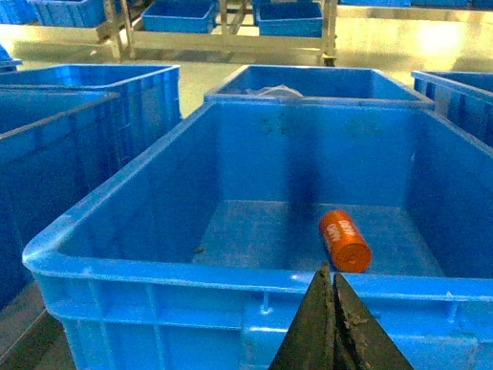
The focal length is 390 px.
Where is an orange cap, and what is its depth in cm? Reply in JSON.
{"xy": [344, 241], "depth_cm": 43.5}
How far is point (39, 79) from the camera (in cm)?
90.6
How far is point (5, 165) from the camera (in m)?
0.361
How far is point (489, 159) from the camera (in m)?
0.351
